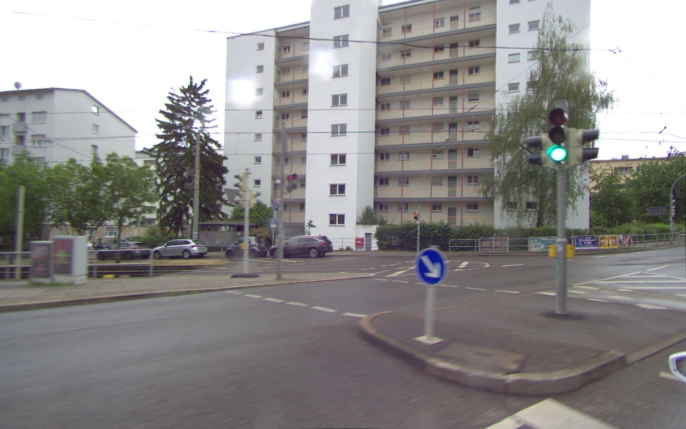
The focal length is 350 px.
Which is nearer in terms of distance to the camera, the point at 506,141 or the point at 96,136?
the point at 506,141

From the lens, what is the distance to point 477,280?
30.1 ft

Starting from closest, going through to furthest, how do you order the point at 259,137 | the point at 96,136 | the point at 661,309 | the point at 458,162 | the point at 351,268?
the point at 661,309
the point at 351,268
the point at 458,162
the point at 259,137
the point at 96,136

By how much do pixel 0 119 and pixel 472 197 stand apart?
5901cm

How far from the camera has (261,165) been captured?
43412mm

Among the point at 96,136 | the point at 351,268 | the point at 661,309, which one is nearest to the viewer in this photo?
the point at 661,309

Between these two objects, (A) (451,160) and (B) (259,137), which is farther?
(B) (259,137)

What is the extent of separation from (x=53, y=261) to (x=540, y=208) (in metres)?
28.2

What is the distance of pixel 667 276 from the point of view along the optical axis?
9786mm

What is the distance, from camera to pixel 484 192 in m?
31.3

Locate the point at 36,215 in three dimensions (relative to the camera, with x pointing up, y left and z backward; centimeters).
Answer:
(9, 2023, -2302)

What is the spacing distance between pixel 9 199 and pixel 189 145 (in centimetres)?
1509

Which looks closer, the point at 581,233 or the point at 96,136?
the point at 581,233

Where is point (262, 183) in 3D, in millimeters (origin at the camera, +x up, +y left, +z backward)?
(3983, 10215, -43322)

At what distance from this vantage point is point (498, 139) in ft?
91.5

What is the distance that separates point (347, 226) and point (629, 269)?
2328 cm

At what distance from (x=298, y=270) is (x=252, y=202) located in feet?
9.07

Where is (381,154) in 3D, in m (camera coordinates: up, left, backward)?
(7.28, -4.36, -43.02)

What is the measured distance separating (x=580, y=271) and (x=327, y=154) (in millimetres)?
25772

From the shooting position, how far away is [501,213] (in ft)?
112

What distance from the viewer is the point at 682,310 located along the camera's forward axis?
19.0 feet

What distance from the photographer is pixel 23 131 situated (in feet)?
145

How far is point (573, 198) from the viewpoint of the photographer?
31.9m
